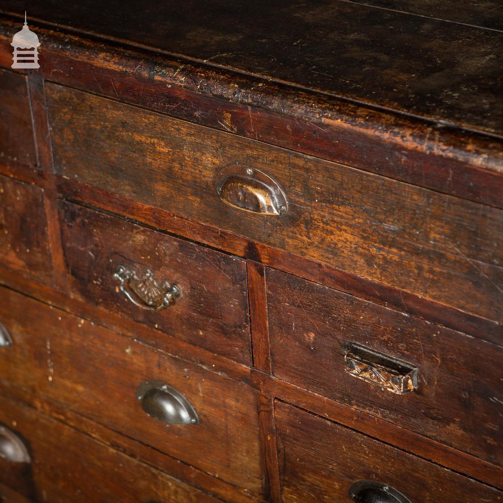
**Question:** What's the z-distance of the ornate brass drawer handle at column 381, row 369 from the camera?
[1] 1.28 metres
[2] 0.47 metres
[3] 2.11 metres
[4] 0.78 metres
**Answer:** [1]

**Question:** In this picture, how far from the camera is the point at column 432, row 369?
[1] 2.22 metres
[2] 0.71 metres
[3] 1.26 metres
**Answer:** [3]

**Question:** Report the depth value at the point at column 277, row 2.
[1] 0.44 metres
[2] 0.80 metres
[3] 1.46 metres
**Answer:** [3]

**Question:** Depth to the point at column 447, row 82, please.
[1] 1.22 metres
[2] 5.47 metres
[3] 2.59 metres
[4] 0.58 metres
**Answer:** [1]

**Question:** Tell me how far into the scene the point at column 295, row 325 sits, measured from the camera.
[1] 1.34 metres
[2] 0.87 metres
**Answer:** [1]

